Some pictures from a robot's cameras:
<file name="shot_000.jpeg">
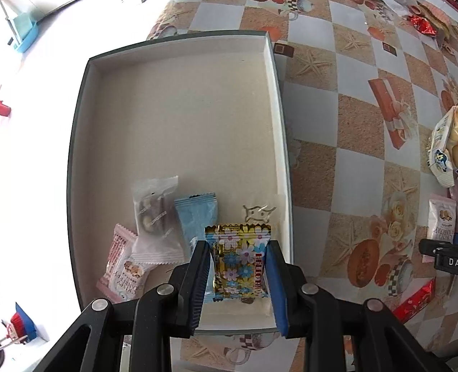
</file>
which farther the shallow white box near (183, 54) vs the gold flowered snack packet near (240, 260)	shallow white box
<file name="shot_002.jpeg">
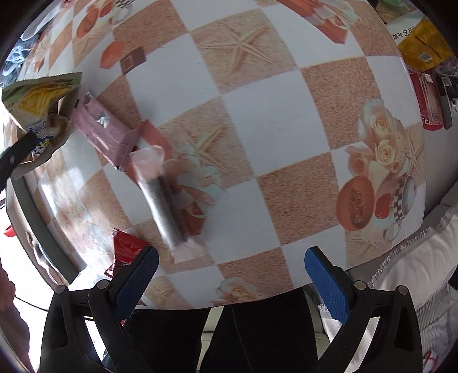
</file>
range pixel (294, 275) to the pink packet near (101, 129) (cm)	26
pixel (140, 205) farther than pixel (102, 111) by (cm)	5
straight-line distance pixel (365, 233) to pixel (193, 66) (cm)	24
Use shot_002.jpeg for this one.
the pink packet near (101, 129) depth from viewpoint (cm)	13
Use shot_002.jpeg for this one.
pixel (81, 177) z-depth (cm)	16
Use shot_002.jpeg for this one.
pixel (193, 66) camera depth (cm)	11
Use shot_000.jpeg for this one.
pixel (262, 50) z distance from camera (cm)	22
